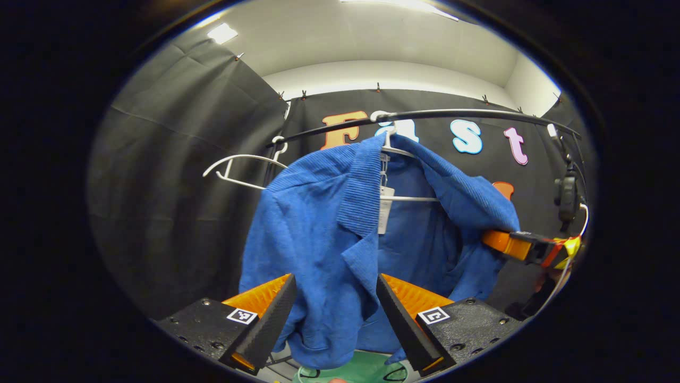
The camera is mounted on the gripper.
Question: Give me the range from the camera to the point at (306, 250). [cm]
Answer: Roughly 22.2 centimetres.

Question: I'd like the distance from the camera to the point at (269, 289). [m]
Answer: Somewhere near 0.110 metres.

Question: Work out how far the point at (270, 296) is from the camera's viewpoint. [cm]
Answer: Depth: 10.1 centimetres.

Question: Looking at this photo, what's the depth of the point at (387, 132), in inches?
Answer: The point at (387, 132) sits about 11.5 inches away.

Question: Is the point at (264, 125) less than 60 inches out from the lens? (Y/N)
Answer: Y

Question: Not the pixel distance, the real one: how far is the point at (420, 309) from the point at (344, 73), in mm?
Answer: Somewhere around 2518 millimetres.

